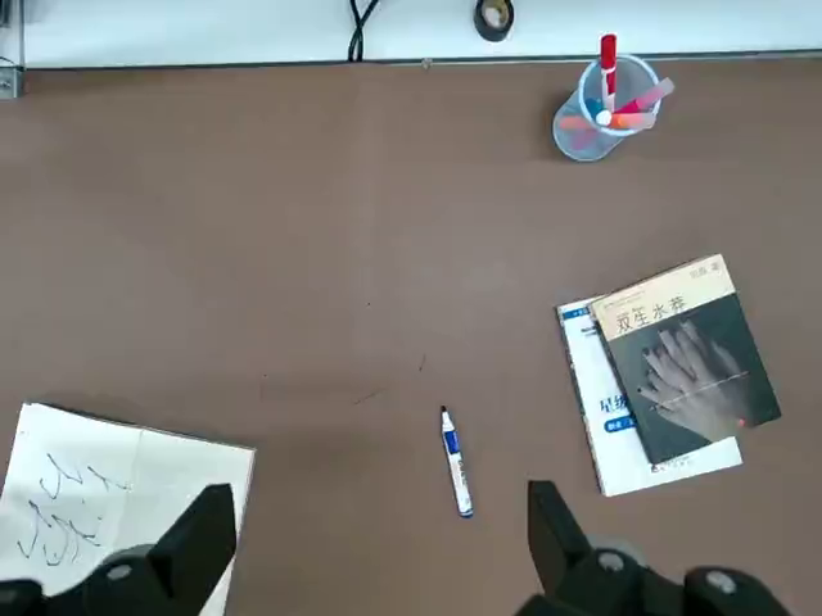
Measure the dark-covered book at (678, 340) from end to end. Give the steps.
True size ~ 20.7 cm
Edge pixels: (655, 277), (716, 440)
Apparent size = sqrt((716 - 655)**2 + (440 - 277)**2) = 174 px
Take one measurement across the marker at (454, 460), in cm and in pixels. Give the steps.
True size ~ 13.7 cm
Edge pixels: (443, 406), (467, 517)
Apparent size = sqrt((467 - 443)**2 + (517 - 406)**2) = 114 px
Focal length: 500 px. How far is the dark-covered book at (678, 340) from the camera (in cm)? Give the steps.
Distance from the camera = focal length * true size / apparent size = 500 * 20.7 / 174 = 59.5 cm
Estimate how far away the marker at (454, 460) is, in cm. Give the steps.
Distance from the camera = focal length * true size / apparent size = 500 * 13.7 / 114 = 60.1 cm
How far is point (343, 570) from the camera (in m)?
0.602
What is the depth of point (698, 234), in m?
0.618
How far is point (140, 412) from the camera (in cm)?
60.7
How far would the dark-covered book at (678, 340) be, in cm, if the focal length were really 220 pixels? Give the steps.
Distance from the camera = focal length * true size / apparent size = 220 * 20.7 / 174 = 26.2 cm
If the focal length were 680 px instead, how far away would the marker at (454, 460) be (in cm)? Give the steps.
Distance from the camera = focal length * true size / apparent size = 680 * 13.7 / 114 = 81.7 cm
